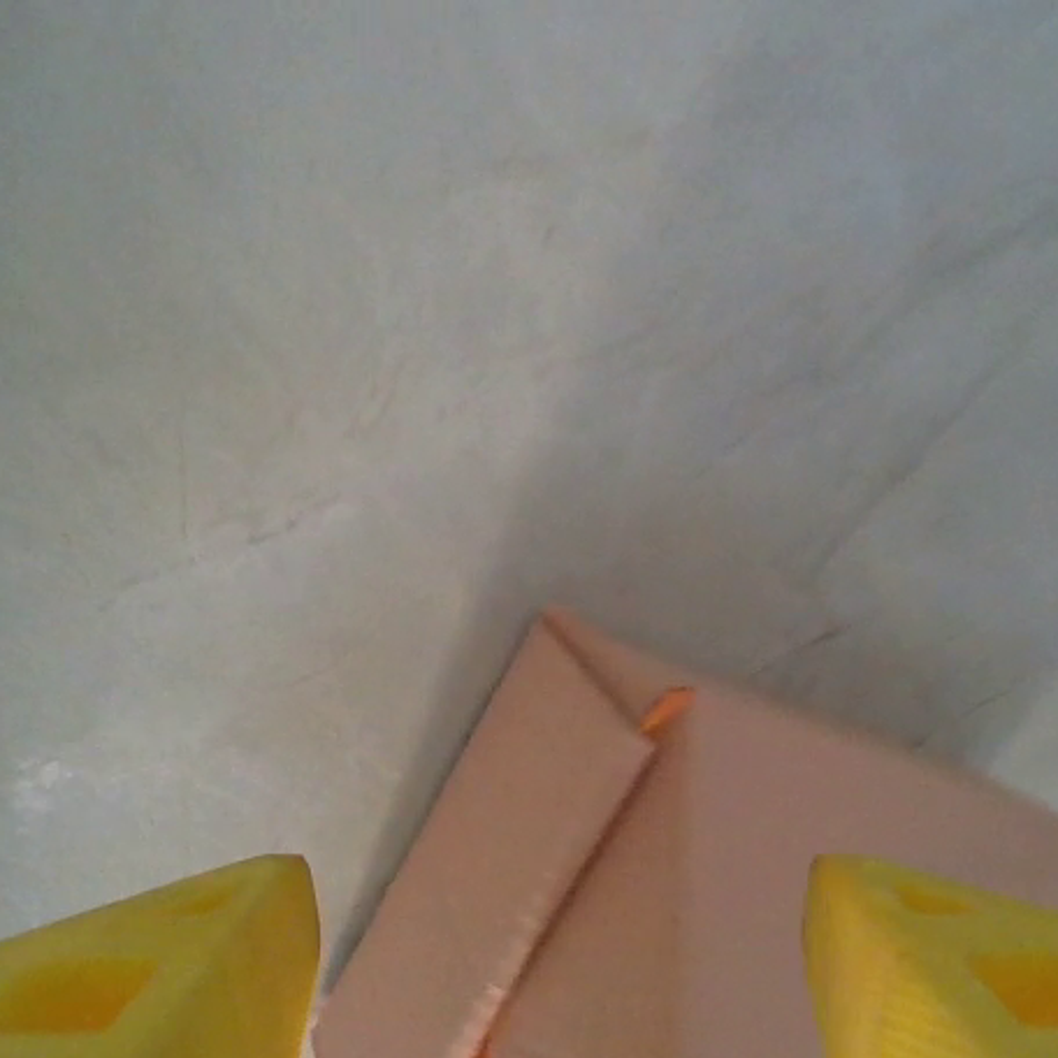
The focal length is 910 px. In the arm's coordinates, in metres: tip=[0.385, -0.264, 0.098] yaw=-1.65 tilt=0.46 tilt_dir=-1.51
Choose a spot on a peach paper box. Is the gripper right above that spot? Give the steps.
Peach paper box: at (578, 950)
Spot straight below the gripper: (359, 610)
Error right in the picture ~ 0.017 m
Error up in the picture ~ -0.040 m
Picture right, in the arm's axes = (cos(yaw), sin(yaw)) = (cos(-1.65), sin(-1.65)) = (-0.079, -0.997)
Picture up, in the arm's axes = (-sin(yaw), cos(yaw)) = (0.997, -0.079)
Move = error right * picture right + error up * picture up = 0.017 * (-0.079, -0.997) + (-0.040) * (0.997, -0.079) = (-0.041, -0.014) m
Goal = tip + move = (0.385, -0.264) + (-0.041, -0.014) = (0.344, -0.278) m
Distance to move = sqrt((-0.041)**2 + (-0.014)**2) = 0.043 m
Lined up (within 0.02 m)? 0.043 >= 0.02, so no
